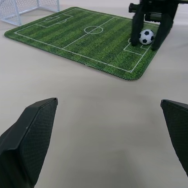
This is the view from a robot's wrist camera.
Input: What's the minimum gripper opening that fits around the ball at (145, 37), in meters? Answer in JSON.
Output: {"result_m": 0.022}
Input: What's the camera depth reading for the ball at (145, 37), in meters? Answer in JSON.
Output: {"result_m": 0.227}
